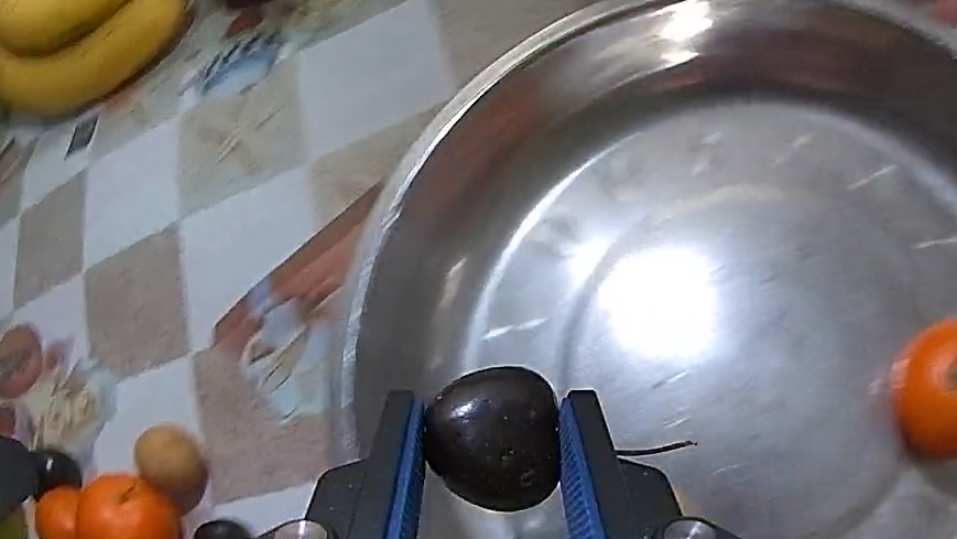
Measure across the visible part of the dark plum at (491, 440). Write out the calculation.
Physical size ≈ 2.7 cm
Opposite edges: (489, 367), (494, 511)
Apparent size = √((494 − 489)² + (511 − 367)²) = 144 px
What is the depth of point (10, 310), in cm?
30.1
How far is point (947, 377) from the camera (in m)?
0.137
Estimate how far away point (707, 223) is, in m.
0.204
